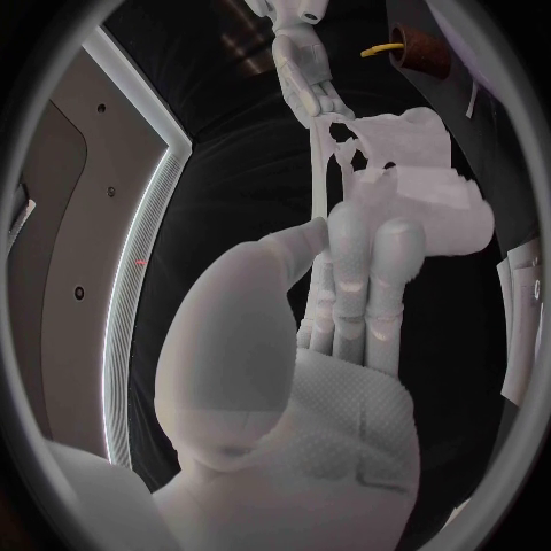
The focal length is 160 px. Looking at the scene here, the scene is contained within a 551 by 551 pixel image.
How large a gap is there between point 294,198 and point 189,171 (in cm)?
108.2

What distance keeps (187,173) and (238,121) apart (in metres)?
0.567

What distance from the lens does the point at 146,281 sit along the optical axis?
95.0 cm

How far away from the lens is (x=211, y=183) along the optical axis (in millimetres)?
919

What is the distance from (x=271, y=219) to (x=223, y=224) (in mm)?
277

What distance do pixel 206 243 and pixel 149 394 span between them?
839 mm

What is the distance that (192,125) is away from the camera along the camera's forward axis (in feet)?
3.603

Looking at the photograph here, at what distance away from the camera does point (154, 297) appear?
0.855 metres

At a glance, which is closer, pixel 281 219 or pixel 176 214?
pixel 281 219

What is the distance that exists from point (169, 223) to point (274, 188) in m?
0.890

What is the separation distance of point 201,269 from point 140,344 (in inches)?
27.87

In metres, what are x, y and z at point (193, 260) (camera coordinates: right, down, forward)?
(-0.462, -0.075, 0.781)

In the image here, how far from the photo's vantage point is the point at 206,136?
1183 mm

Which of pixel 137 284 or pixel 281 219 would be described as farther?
pixel 137 284

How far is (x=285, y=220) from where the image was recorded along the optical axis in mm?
622

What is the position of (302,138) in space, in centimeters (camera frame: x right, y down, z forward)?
(13.5, -60.9, 72.4)

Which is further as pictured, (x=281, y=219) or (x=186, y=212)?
(x=186, y=212)

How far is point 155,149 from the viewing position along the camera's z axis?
91.8 centimetres

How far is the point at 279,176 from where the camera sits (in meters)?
0.703

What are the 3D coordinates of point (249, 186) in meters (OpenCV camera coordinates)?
(-0.147, -0.380, 0.760)

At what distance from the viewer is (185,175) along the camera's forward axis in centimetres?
114.8
